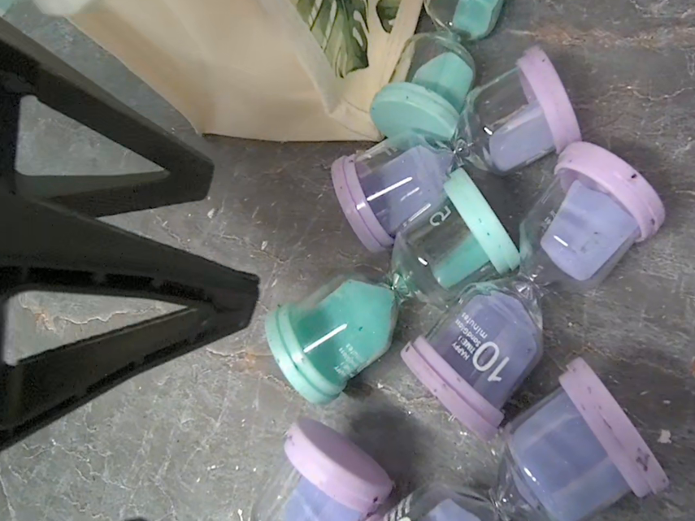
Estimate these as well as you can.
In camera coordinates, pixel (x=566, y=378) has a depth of 7 in.
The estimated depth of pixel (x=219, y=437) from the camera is 11 in.
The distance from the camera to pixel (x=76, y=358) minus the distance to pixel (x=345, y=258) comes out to -4 in.
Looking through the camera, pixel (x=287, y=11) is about 9 in away.
